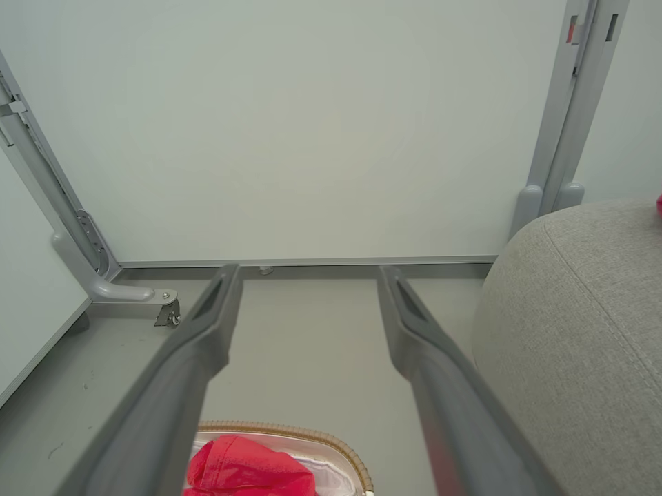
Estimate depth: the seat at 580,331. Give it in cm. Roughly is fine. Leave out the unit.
27

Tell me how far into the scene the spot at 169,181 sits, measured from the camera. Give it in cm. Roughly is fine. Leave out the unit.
64

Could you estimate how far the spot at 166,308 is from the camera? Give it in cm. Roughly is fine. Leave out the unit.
67

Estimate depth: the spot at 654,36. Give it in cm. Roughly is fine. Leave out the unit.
46

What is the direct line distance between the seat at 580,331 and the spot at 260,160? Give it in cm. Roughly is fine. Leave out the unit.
51

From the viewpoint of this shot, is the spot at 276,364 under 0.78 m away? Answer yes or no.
yes

